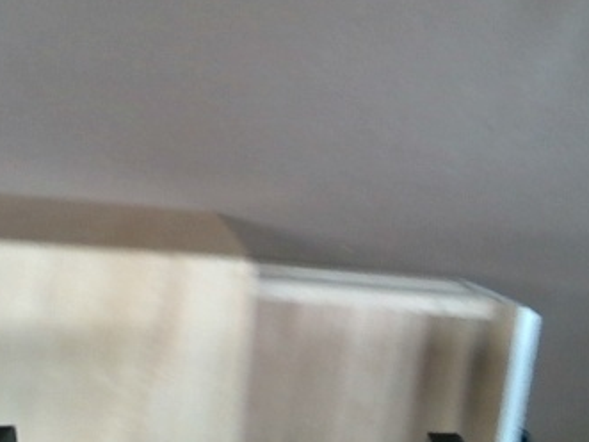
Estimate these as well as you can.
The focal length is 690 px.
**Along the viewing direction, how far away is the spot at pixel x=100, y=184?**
49.0 centimeters

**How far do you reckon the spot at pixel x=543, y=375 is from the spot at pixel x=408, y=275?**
14.4 centimeters

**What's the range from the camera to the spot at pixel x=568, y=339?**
57.0 centimeters

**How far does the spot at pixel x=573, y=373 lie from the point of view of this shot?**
57.4 centimeters

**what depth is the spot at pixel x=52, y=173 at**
48.3 centimeters

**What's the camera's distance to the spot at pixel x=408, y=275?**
54.1 centimeters

